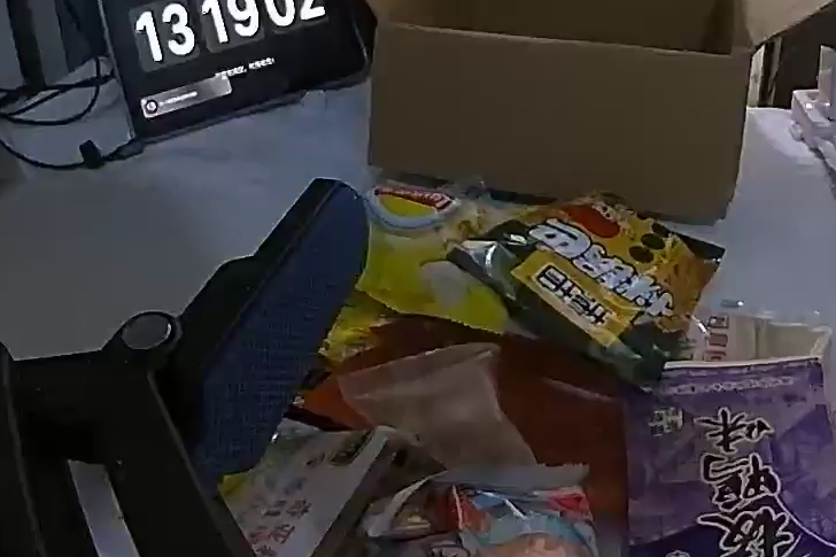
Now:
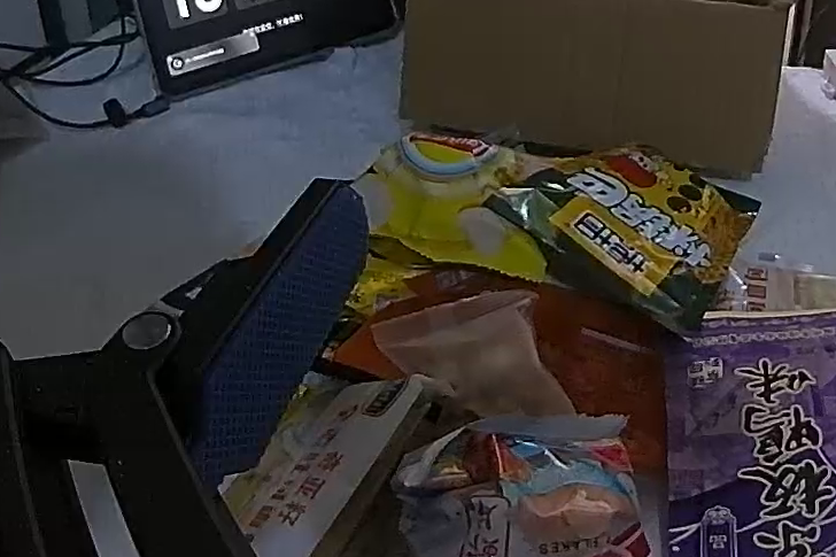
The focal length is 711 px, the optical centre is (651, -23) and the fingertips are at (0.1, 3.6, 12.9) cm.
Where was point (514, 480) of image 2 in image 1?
[473, 531]
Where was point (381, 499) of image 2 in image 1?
[350, 542]
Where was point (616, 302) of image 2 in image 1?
[577, 353]
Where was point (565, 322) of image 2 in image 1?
[527, 373]
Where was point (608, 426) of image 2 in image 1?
[568, 475]
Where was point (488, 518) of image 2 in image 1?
out of view
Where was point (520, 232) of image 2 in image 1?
[483, 285]
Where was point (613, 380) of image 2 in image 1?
[574, 430]
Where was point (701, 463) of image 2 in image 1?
[660, 509]
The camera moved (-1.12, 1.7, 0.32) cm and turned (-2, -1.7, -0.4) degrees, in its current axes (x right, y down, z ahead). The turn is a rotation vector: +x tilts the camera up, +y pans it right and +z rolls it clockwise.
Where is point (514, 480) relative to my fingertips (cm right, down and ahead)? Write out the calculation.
In image 1: (473, 531)
Lens distortion: too large to triangulate
Depth ≈ 17.9 cm
Right of the camera ≈ -4.3 cm
Down from the camera ≈ 15.9 cm
Offset = (right, down, depth) - fingertips = (-4.3, 15.9, 17.9) - (0.1, 3.6, 12.9) = (-4.4, 12.3, 5.0) cm
Between the fingers? no
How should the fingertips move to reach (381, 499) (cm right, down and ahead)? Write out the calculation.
In image 1: (350, 542)
Lens distortion: too large to triangulate
Depth ≈ 18.8 cm
Right of the camera ≈ -9.6 cm
Down from the camera ≈ 18.6 cm
Offset = (right, down, depth) - fingertips = (-9.6, 18.6, 18.8) - (0.1, 3.6, 12.9) = (-9.7, 15.0, 5.9) cm
Between the fingers? no
